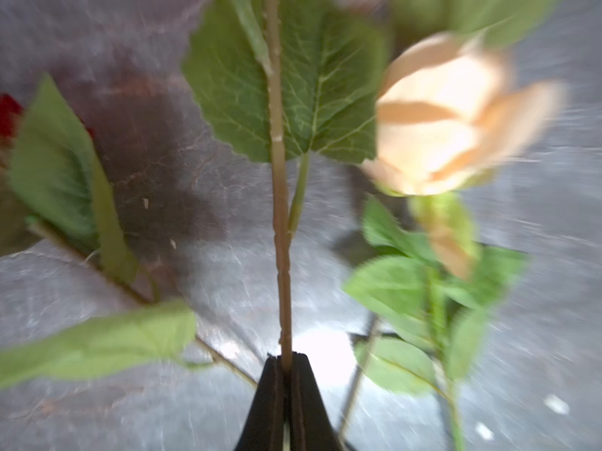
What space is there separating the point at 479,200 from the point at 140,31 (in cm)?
22.3

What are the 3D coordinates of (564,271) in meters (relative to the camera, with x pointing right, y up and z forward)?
(0.162, -0.027, 0.166)

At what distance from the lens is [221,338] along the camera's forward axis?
0.16 m

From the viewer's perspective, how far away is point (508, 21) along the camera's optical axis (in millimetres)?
123

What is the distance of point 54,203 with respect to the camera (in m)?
0.11

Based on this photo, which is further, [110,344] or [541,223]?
[541,223]

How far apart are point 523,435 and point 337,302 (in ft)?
0.49

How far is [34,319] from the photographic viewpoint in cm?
15.8

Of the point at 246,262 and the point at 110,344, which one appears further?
the point at 246,262

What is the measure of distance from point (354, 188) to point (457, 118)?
0.07 meters

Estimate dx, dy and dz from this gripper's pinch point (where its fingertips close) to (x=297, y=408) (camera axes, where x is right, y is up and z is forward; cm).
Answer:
(0.4, 0.4, -2.7)

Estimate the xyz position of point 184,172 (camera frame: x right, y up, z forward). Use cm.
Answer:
(-7.2, 3.1, 15.2)

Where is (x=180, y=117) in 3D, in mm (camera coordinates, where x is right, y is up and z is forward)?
(-73, 61, 149)

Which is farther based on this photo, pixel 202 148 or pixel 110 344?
pixel 202 148

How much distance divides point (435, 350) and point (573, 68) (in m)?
0.17

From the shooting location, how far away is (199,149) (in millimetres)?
151

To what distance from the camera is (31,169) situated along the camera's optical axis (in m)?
0.10

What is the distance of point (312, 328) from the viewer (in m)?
0.16

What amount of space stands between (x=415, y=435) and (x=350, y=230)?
0.14 metres

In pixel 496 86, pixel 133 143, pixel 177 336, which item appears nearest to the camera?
pixel 496 86

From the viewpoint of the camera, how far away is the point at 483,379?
0.17 metres

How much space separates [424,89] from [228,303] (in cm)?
14.6

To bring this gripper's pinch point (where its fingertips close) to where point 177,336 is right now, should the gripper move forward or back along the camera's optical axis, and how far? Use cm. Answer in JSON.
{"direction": "forward", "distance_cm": 3.1}

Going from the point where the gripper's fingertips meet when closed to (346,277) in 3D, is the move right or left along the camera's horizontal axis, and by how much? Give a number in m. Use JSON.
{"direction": "right", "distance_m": 0.033}

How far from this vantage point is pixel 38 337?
15.9 centimetres

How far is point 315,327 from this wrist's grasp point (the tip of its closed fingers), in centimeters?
7.1

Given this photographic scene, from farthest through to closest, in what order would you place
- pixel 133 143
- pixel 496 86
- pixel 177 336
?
pixel 133 143, pixel 177 336, pixel 496 86
